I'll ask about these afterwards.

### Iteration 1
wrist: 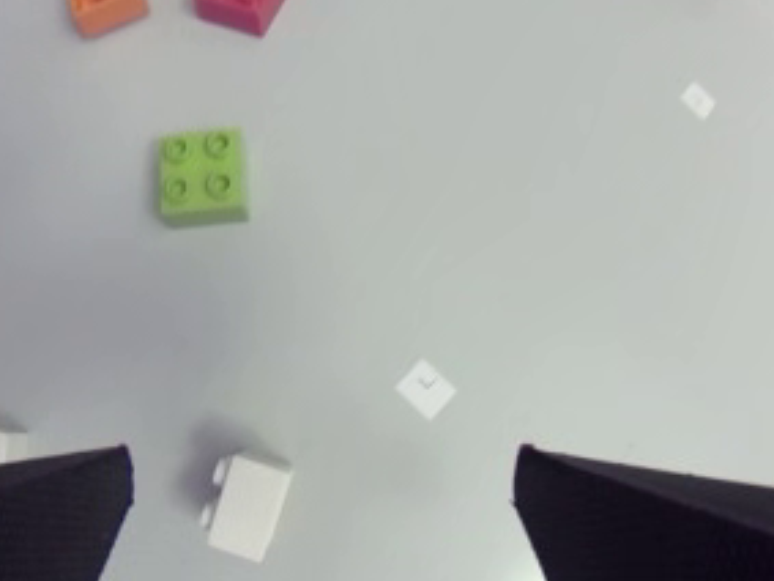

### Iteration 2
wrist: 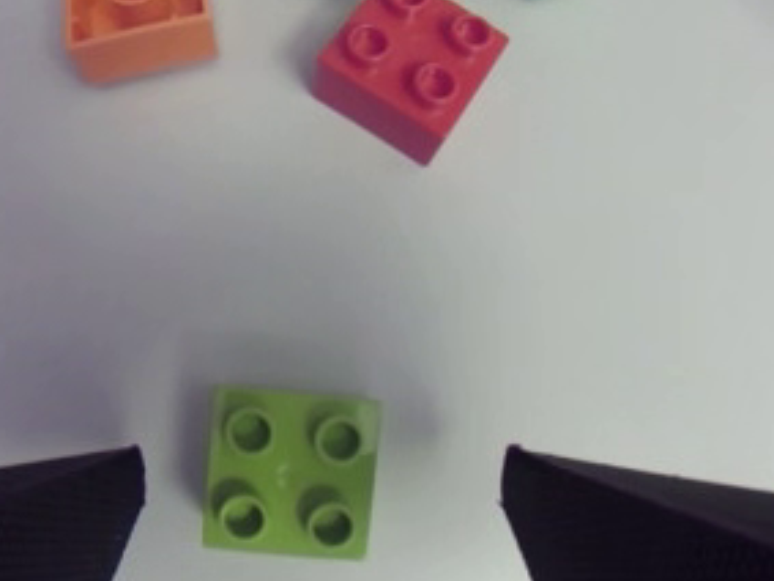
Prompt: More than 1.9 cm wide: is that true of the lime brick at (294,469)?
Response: yes

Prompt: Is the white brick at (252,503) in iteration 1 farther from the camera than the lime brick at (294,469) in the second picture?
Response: yes

